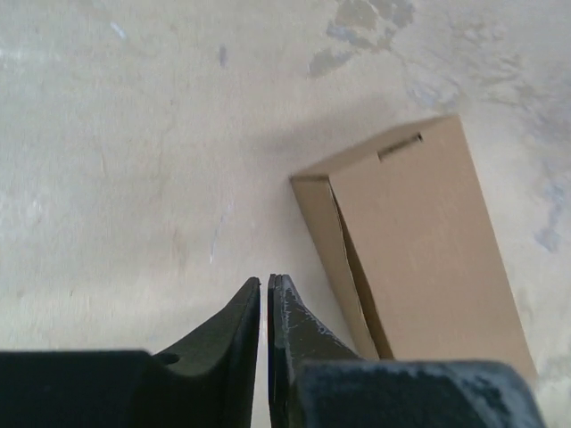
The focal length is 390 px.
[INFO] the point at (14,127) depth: 180 mm
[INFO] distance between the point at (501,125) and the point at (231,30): 217 mm
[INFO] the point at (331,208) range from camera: 194 mm
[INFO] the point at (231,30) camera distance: 214 mm
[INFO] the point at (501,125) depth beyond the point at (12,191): 114 mm
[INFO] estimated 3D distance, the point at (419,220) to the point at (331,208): 51 mm
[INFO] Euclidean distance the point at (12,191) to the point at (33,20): 80 mm
